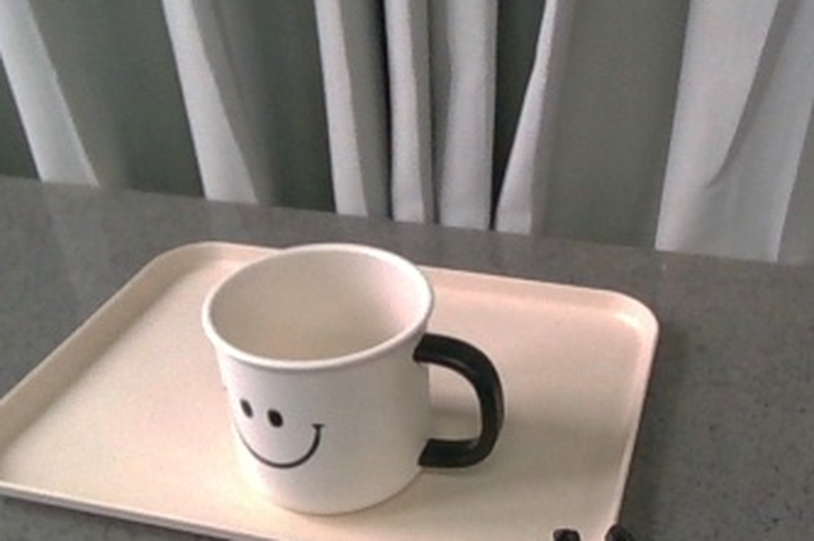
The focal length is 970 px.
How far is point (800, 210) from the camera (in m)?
0.58
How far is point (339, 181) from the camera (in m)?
0.66
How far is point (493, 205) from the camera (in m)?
0.65
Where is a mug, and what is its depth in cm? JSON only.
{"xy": [315, 327], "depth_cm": 45.4}
